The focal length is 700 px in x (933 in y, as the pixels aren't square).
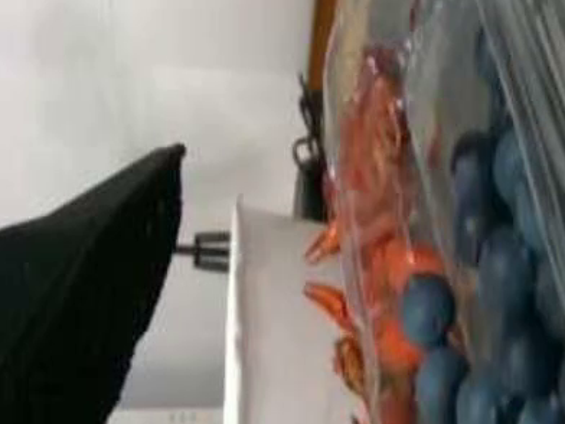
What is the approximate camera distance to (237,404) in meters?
0.430

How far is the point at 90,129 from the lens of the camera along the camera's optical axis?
0.925m

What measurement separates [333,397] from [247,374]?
55 mm

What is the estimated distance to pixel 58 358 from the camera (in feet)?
0.295

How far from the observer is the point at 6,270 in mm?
95

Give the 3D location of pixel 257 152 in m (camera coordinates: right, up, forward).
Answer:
(-0.029, 0.059, 0.954)

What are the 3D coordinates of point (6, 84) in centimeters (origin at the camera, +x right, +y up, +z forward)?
(-31.7, 11.4, 88.7)

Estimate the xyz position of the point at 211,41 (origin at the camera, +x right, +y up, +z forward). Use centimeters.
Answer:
(-8.2, 15.4, 86.6)

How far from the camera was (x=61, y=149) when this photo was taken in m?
0.937

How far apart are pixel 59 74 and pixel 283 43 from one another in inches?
10.37

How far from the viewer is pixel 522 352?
17.5 centimetres

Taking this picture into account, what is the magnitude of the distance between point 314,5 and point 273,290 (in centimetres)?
43.7

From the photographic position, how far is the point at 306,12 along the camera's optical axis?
843 millimetres

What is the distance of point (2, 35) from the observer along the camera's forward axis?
2.801 ft

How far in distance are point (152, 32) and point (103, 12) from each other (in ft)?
0.182

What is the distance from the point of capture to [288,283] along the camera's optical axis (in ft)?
1.524

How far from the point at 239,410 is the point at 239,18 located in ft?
1.623
